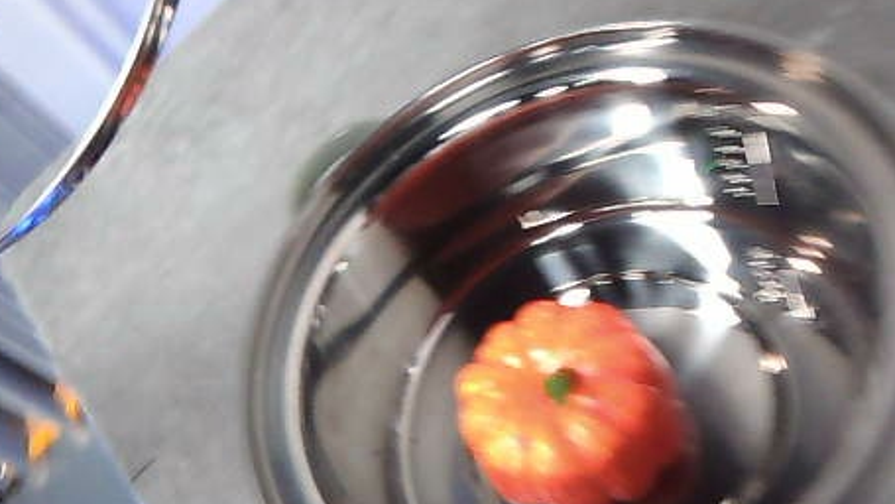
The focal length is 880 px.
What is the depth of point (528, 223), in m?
0.385
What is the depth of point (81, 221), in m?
0.683
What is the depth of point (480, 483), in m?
0.360
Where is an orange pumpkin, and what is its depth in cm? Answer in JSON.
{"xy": [573, 408], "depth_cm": 30.1}
